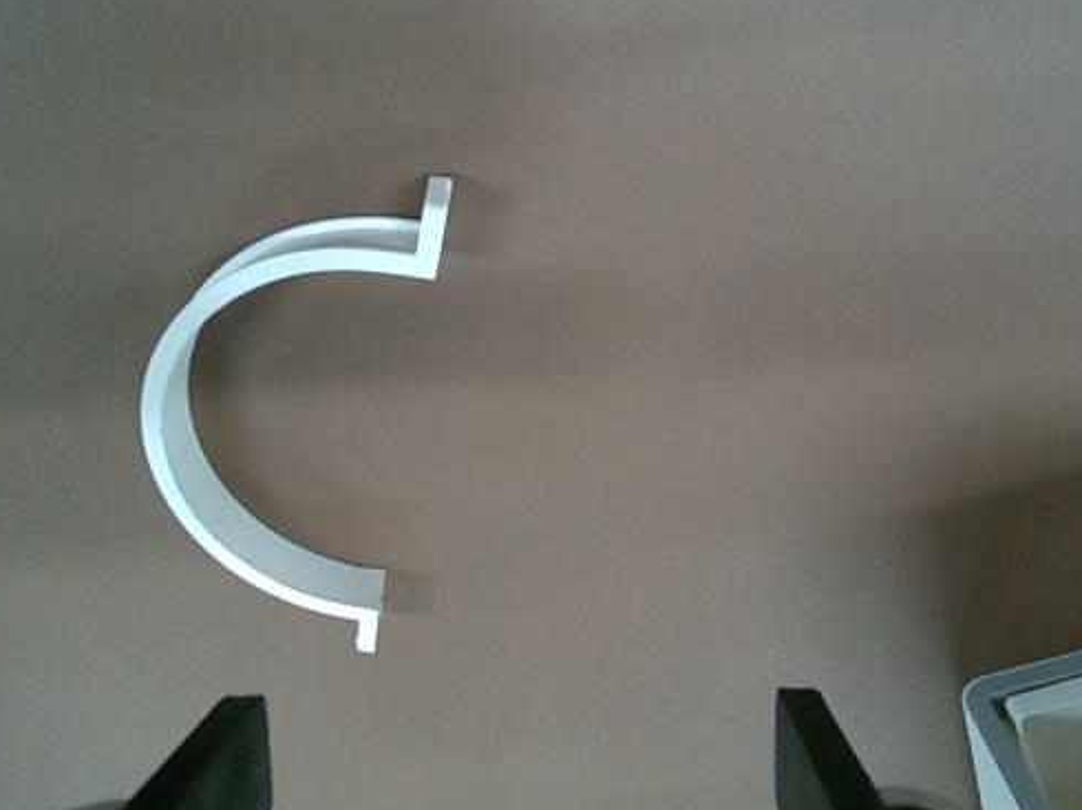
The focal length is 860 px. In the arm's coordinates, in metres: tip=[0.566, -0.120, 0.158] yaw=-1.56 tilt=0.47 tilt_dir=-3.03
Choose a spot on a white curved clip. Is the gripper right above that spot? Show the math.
White curved clip: pixel (175, 424)
Spot straight below the gripper: (526, 318)
Offset right in the image ≈ -0.126 m
Offset up in the image ≈ -0.030 m
Image right, in the arm's axes = (cos(yaw), sin(yaw)) = (cos(-1.56), sin(-1.56)) = (0.011, -1.000)
Image up, in the arm's axes = (-sin(yaw), cos(yaw)) = (1.000, 0.011)
Move = offset right × image right + offset up × image up = -0.126 × (0.011, -1.000) + (-0.030) × (1.000, 0.011) = (-0.031, 0.126) m
Goal = tip + move = (0.566, -0.120) + (-0.031, 0.126) = (0.535, 0.006) m
Length of the move = √((-0.031)² + 0.126²) = 0.130 m
Lined up (within 0.02 m)? 0.130 ≥ 0.02, so no
